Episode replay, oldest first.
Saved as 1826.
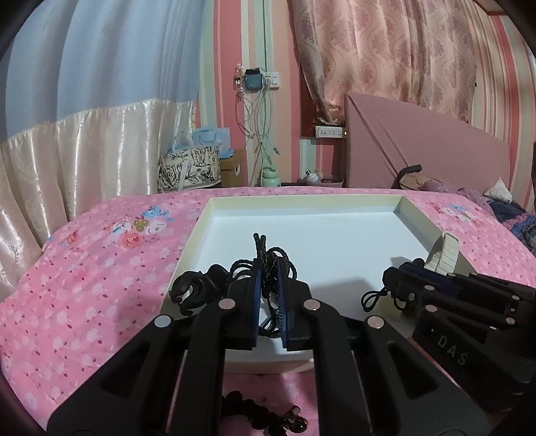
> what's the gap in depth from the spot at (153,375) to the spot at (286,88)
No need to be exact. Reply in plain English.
The spot at (286,88) is 848 mm farther back.
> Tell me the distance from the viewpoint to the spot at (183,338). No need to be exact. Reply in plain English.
The spot at (183,338) sits about 62 mm away.
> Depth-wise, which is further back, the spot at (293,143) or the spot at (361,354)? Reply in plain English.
That would be the spot at (293,143).
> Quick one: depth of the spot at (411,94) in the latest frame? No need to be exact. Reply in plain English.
Somewhere near 828 mm.
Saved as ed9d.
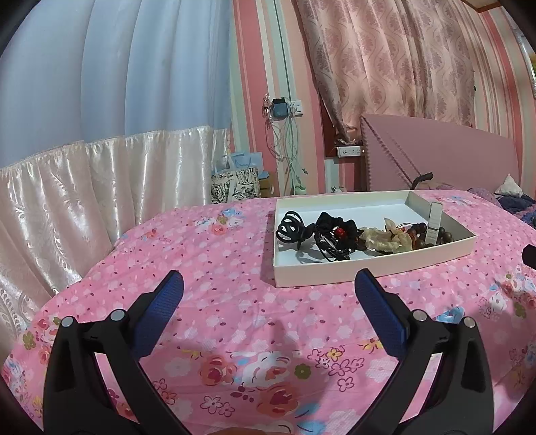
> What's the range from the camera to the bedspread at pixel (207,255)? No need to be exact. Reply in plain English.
Somewhere near 311 mm.
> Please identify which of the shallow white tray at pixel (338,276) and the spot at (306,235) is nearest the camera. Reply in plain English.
The shallow white tray at pixel (338,276) is nearer the lens.
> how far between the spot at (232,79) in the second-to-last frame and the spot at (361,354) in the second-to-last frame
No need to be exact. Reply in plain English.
The distance is about 1108 mm.
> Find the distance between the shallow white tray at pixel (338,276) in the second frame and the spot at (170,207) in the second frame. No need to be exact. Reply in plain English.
Best guess: 572 mm.
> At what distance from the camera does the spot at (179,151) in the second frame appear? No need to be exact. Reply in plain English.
That's 609 mm.
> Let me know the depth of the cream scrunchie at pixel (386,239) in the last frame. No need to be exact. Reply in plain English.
274 mm, roughly.
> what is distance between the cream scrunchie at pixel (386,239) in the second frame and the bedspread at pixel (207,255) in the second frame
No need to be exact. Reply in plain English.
Best guess: 274 mm.
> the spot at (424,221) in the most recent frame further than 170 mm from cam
Yep
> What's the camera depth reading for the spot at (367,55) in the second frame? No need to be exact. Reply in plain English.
I'd estimate 857 mm.
